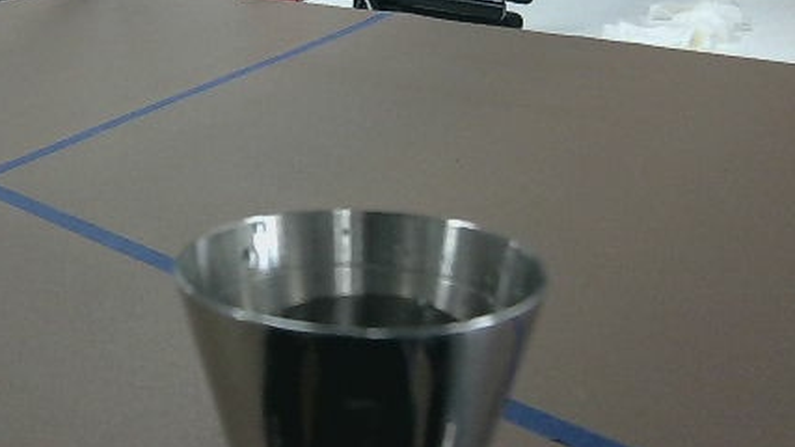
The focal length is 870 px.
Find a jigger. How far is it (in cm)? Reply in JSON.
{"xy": [362, 334], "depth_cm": 15.4}
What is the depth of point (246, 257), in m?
0.197
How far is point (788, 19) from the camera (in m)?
1.004
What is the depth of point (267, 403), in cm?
16.5
